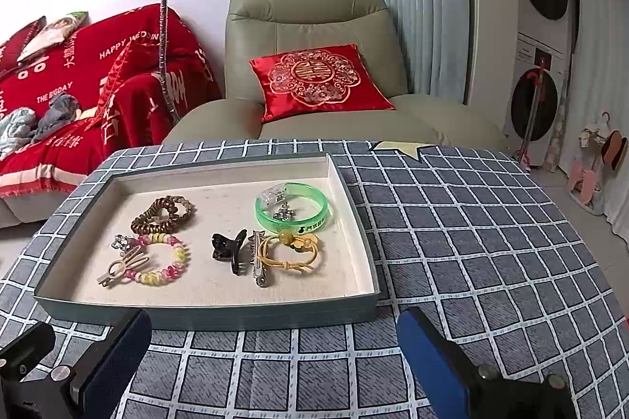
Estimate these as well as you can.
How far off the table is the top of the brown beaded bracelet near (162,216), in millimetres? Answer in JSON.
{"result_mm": 32}
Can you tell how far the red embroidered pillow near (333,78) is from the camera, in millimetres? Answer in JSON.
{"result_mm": 844}
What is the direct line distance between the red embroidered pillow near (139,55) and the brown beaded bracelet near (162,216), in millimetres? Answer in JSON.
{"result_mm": 912}
